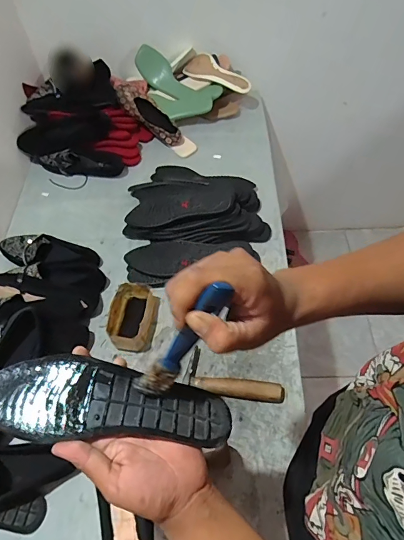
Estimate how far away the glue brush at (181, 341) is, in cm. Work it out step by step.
Edges: (228, 283), (145, 394)
True span parallel to the image plane ~ 11.8 cm
Span in the image = sqrt((228 - 145)**2 + (394 - 283)**2) = 139 px
Focal length ~ 400 px
Distance from the camera = focal length * true span / span in the image = 400 * 11.8 / 139 = 34.0 cm
